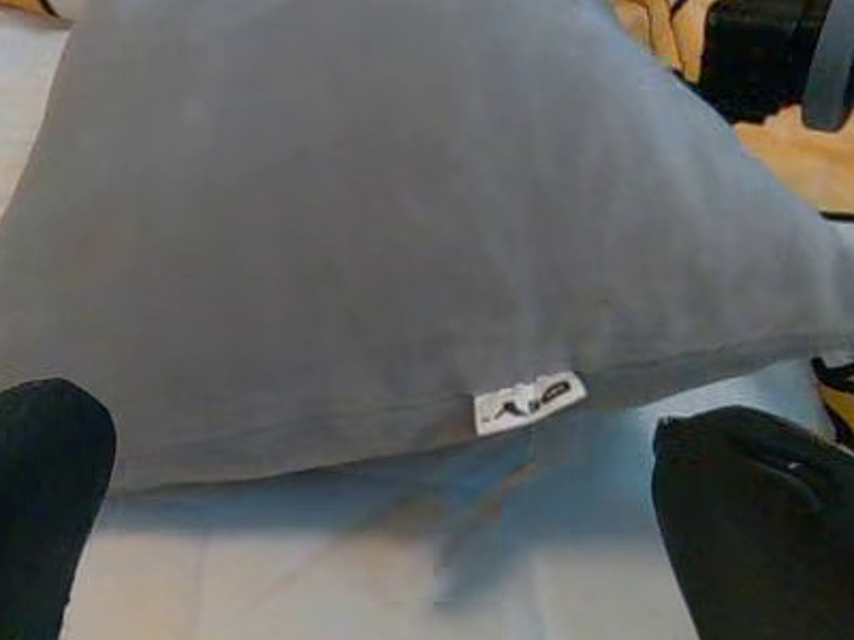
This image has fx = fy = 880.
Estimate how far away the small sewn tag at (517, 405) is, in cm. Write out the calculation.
Actual size ≈ 3.0 cm
Edges: (475, 418), (583, 386)
Apparent size = √((583 - 475)² + (418 - 386)²) = 113 px
Depth = focal length × actual size / apparent size = 880 × 3.0 / 113 = 23.4 cm
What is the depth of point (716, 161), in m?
0.232
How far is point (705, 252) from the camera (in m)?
0.228
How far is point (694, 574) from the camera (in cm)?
9.1
